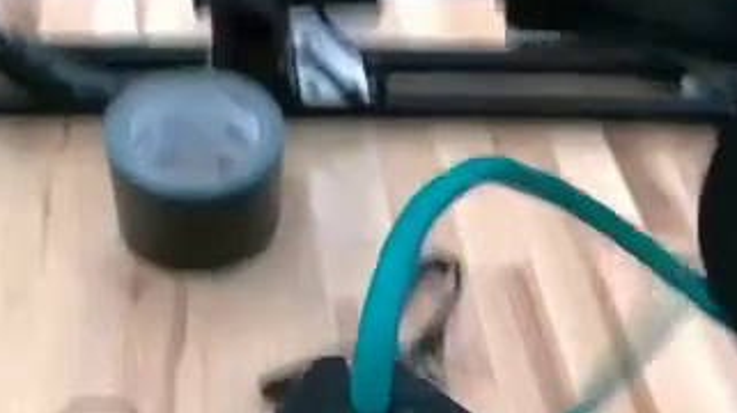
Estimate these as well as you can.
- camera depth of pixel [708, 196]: 14 centimetres
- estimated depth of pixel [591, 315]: 47 centimetres
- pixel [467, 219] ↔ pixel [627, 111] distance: 18 centimetres
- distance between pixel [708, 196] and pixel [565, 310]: 34 centimetres
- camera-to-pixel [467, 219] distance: 51 centimetres
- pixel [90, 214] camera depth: 47 centimetres
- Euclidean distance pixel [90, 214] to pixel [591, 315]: 32 centimetres
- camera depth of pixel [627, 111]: 60 centimetres
